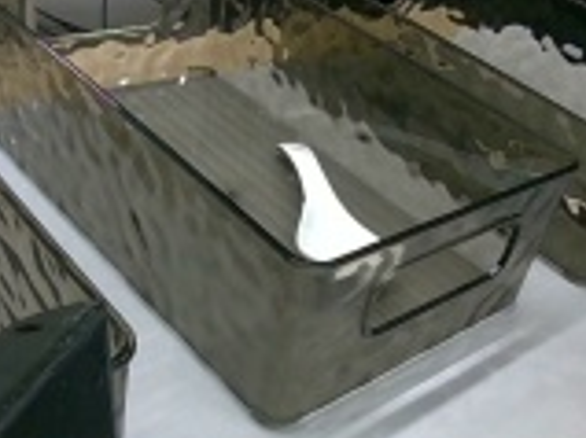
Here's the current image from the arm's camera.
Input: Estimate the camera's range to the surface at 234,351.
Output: 0.281 meters.
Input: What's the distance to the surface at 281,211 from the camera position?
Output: 0.394 meters.
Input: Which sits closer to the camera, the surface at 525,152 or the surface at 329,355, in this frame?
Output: The surface at 329,355.
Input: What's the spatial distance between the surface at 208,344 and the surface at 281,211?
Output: 0.114 meters.
